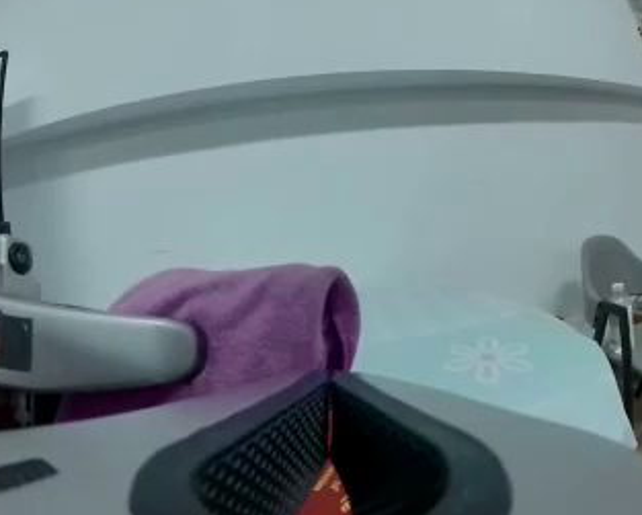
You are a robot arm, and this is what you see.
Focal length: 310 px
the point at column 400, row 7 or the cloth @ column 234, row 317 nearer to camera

The cloth @ column 234, row 317

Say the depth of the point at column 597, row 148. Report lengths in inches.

Around 44.0 in

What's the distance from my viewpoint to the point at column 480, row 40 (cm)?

Around 85.8 cm

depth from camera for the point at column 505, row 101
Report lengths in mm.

Around 1040 mm

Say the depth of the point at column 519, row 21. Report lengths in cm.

Around 85.9 cm

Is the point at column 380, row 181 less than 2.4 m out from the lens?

Yes

